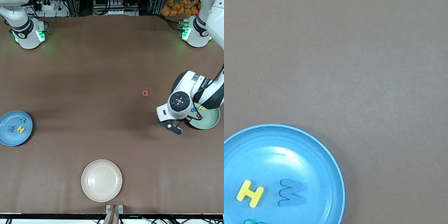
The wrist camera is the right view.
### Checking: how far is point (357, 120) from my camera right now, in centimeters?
53.8 cm

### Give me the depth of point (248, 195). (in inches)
19.9 in

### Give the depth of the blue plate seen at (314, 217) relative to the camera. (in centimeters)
51.4 cm

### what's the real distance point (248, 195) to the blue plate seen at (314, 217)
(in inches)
3.8 in

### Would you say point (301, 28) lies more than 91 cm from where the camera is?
no

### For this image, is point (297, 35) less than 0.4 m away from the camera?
no

